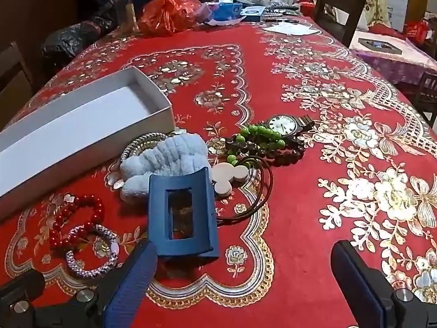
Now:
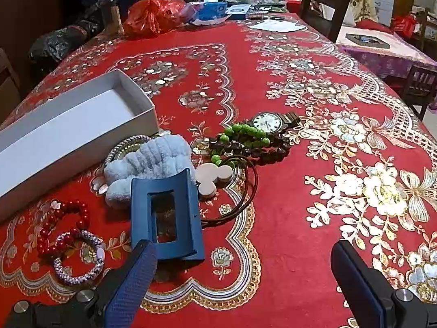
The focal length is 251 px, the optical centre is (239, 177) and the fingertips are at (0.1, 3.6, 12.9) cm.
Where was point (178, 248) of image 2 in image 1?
[193, 245]
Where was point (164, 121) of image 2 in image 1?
[180, 119]
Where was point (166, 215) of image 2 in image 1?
[182, 213]
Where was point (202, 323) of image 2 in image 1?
[214, 319]
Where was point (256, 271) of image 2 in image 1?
[269, 270]
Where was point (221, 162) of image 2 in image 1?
[237, 162]
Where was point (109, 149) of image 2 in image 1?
[124, 145]
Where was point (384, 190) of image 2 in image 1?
[394, 195]
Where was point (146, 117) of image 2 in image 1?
[163, 115]
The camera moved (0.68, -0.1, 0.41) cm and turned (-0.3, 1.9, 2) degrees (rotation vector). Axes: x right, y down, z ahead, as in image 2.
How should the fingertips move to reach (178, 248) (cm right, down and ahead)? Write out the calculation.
In image 1: (193, 245)
Lens distortion: too large to triangulate
Estimated depth ≈ 16.1 cm
Right of the camera ≈ -4.1 cm
Down from the camera ≈ 4.8 cm
From the fingertips = (right, down, depth) − fingertips = (-4.1, 4.8, 16.1) − (0.1, 3.6, 12.9) = (-4.2, 1.2, 3.2) cm
Between the fingers? no
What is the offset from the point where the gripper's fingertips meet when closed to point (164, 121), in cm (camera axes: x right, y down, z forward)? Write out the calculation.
In image 1: (180, 119)
Lens distortion: small
Without the rotation = (180, 119) rotated by (0.3, -1.9, -2) degrees = (169, 119)
Shift in x = 169 − 164 = 5 px, too small to triangulate
Estimated depth ≈ 31.2 cm
Right of the camera ≈ -9.9 cm
Down from the camera ≈ -7.3 cm
From the fingertips = (right, down, depth) − fingertips = (-9.9, -7.3, 31.2) − (0.1, 3.6, 12.9) = (-10.0, -10.9, 18.3) cm
Between the fingers? no
